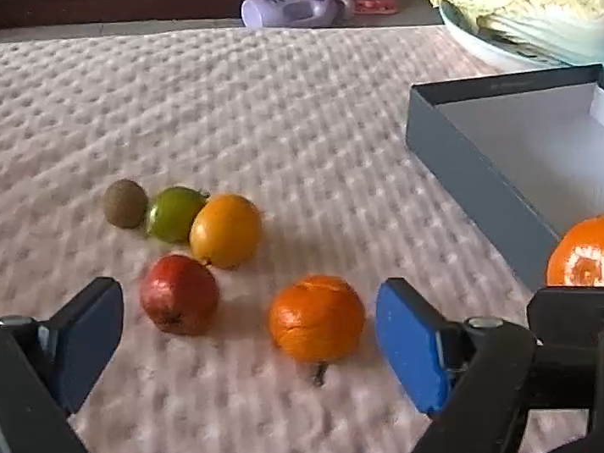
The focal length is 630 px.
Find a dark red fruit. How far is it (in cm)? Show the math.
Position in the image: (179, 295)
Opposite edges: (141, 282), (218, 308)
Span in pixels = √((218 − 141)² + (308 − 282)²) = 81 px
True span ≈ 3.5 cm
Depth = focal length × true span ÷ span in pixels = 630 × 3.5 ÷ 81 = 27.2 cm
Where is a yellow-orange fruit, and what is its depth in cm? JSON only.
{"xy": [225, 231], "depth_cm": 29.8}
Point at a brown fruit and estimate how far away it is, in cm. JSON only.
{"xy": [124, 203], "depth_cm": 32.6}
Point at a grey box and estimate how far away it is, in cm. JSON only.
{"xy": [473, 163], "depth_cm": 32.6}
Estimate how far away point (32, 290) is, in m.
0.288
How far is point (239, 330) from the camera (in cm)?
27.3
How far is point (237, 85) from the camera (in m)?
0.476
